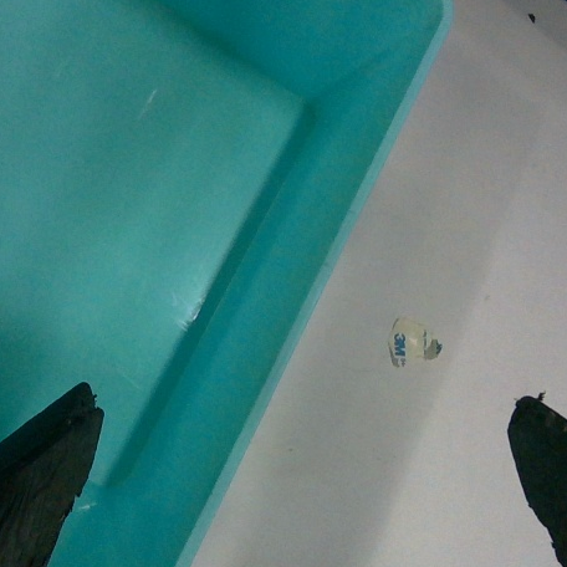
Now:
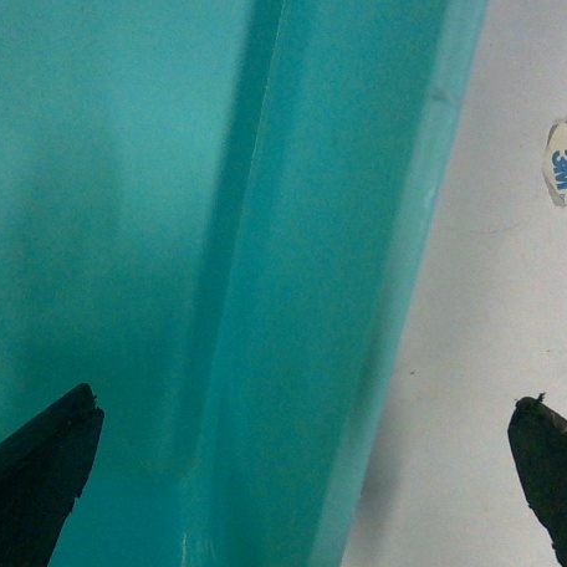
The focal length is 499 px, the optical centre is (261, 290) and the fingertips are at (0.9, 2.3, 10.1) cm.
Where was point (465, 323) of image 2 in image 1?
[330, 424]
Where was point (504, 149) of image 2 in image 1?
[369, 326]
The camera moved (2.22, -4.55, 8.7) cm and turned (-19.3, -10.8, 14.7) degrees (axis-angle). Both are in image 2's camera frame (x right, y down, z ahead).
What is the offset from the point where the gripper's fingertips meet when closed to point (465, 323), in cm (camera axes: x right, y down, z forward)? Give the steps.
In image 1: (330, 424)
Lens distortion: small
Without the rotation = (330, 424) rotated by (19.3, 10.8, -14.7) degrees = (438, 222)
Parallax in y = 222 − 323 = -101 px
Pixels from centre = 222 − 290 = -68 px
Depth = (focal length × move down − pixels from centre × move ahead) ÷ parallax = (499 × (-4.55) − (-68) × 8.7) ÷ (-101) = (-2270.45 − (-591.6)) ÷ (-101) = -1678.85 ÷ (-101) = 16.6 cm
Right of the camera = (x − centre x) × depth ÷ focal length = (465 − 261) × 16.6 ÷ 499 = 6.8 cm
Down from the camera = (y − centre y) × depth ÷ focal length = (323 − 290) × 16.6 ÷ 499 = 1.1 cm
From the fingertips = (right, down, depth) − fingertips = (6.8, 1.1, 16.6) − (0.9, 2.3, 10.1) = (5.9, -1.2, 6.5) cm
If I closed now, would that point be between the fingertips? no
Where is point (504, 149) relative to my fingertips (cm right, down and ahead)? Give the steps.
In image 1: (369, 326)
Lens distortion: small
Without the rotation = (369, 326) rotated by (19.3, 10.8, -14.7) degrees = (463, 107)
Parallax in y = 107 − 149 = -42 px
Pixels from centre = 107 − 290 = -183 px
Depth = (focal length × move down − pixels from centre × move ahead) ÷ parallax = (499 × (-4.55) − (-183) × 8.7) ÷ (-42) = (-2270.45 − (-1592.1)) ÷ (-42) = -678.35 ÷ (-42) = 16.2 cm
Right of the camera = (x − centre x) × depth ÷ focal length = (504 − 261) × 16.2 ÷ 499 = 7.9 cm
Down from the camera = (y − centre y) × depth ÷ focal length = (149 − 290) × 16.2 ÷ 499 = -4.6 cm
From the fingertips = (right, down, depth) − fingertips = (7.9, -4.6, 16.2) − (0.9, 2.3, 10.1) = (7.0, -6.9, 6.1) cm
If I closed now, would that point be between the fingertips? no
